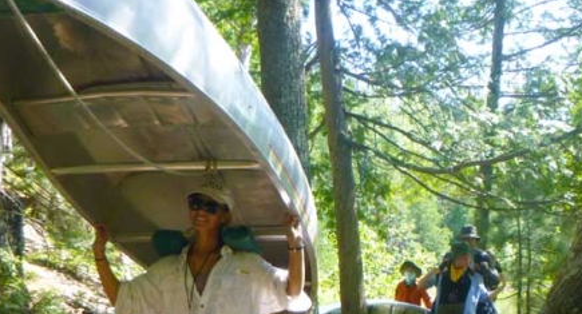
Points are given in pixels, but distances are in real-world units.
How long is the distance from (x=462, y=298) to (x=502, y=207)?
1.34 m

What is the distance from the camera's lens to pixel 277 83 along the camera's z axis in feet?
31.4

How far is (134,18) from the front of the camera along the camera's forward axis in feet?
13.0

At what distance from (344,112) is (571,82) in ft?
9.39

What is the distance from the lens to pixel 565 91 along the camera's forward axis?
12310mm

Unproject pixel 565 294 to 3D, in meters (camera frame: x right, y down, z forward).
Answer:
(1.08, 0.54, 3.93)

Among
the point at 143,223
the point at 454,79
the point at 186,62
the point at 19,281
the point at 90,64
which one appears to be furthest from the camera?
the point at 454,79

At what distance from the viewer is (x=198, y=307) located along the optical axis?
510 cm

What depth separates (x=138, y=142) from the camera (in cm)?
577

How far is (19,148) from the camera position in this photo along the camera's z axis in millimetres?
8667

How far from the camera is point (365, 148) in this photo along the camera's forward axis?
1183cm

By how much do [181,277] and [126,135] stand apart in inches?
38.4

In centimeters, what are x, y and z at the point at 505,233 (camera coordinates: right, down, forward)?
(293, 105, 1366)

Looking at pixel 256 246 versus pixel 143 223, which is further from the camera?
pixel 143 223

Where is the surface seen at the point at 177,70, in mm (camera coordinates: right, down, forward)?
(-490, -374, 4268)

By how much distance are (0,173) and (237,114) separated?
9.36 ft

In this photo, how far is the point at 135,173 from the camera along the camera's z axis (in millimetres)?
6231

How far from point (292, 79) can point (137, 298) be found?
15.4ft

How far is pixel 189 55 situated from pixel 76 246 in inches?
200

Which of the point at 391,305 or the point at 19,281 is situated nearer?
the point at 19,281

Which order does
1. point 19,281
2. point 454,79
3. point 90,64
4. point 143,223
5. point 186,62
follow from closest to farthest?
1. point 186,62
2. point 90,64
3. point 143,223
4. point 19,281
5. point 454,79

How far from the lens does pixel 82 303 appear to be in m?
11.4

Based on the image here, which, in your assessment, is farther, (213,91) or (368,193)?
(368,193)
